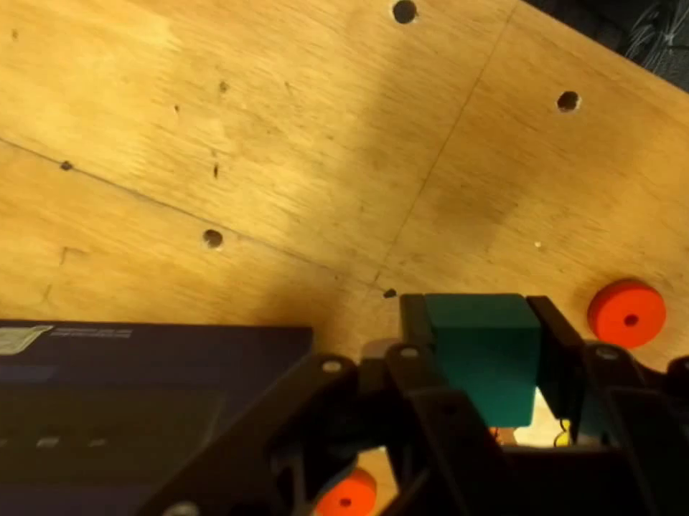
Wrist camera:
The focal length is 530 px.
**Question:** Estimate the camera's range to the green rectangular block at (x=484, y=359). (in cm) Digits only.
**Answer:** 15

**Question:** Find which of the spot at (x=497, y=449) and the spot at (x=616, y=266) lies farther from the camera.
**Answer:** spot at (x=616, y=266)

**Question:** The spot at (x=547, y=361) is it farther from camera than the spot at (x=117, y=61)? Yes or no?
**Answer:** No

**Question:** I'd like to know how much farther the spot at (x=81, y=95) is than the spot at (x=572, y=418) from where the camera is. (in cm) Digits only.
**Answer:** 10

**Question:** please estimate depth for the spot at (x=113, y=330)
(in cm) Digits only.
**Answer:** 27

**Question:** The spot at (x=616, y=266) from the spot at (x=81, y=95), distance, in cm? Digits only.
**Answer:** 26

